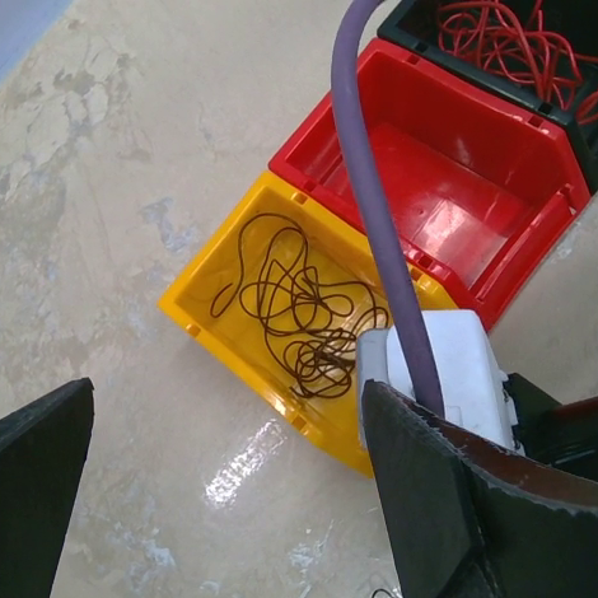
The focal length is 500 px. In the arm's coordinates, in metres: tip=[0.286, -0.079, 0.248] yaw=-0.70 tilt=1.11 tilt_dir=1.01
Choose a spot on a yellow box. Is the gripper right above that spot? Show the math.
Yellow box: at (241, 356)
Spot straight below the gripper: (305, 415)
Error right in the image ≈ -0.042 m
Error up in the image ≈ 0.038 m
Image right, in the arm's axes = (cos(yaw), sin(yaw)) = (cos(-0.70), sin(-0.70)) = (0.765, -0.644)
Image up, in the arm's axes = (-sin(yaw), cos(yaw)) = (0.644, 0.765)
Move = error right × image right + error up × image up = -0.042 × (0.765, -0.644) + 0.038 × (0.644, 0.765) = (-0.008, 0.056) m
Target = tip + move = (0.286, -0.079) + (-0.008, 0.056) = (0.278, -0.023) m
Length of the move = √((-0.008)² + 0.056²) = 0.057 m
Lined up (within 0.02 m)? 0.057 ≥ 0.02, so no
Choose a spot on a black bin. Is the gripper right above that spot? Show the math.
Black bin: at (597, 26)
Spot straight below the gripper: (305, 415)
Error right in the image ≈ 0.210 m
Error up in the image ≈ 0.271 m
Image right, in the arm's axes = (cos(yaw), sin(yaw)) = (cos(-0.70), sin(-0.70)) = (0.765, -0.644)
Image up, in the arm's axes = (-sin(yaw), cos(yaw)) = (0.644, 0.765)
Move = error right × image right + error up × image up = 0.210 × (0.765, -0.644) + 0.271 × (0.644, 0.765) = (0.335, 0.072) m
Target = tip + move = (0.286, -0.079) + (0.335, 0.072) = (0.621, -0.007) m
Length of the move = √(0.335² + 0.072²) = 0.343 m
Lined up (within 0.02 m)? 0.343 ≥ 0.02, so no
